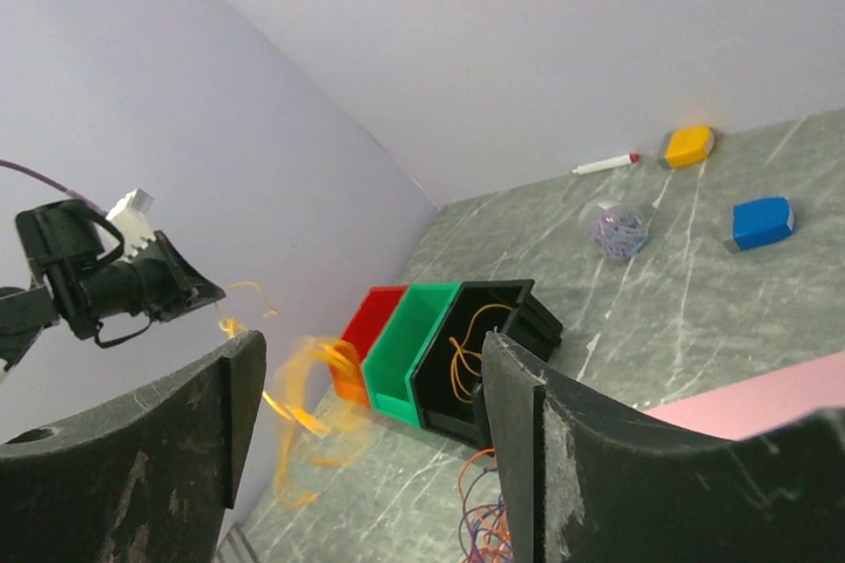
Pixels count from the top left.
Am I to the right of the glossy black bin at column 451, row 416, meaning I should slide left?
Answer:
No
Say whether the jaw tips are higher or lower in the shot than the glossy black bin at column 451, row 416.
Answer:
The jaw tips are higher in the shot.
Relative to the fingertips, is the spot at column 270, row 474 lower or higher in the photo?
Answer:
In the photo, the spot at column 270, row 474 appears lower than the fingertips.
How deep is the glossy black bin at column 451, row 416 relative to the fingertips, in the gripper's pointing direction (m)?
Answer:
About 0.161 metres, forward only.
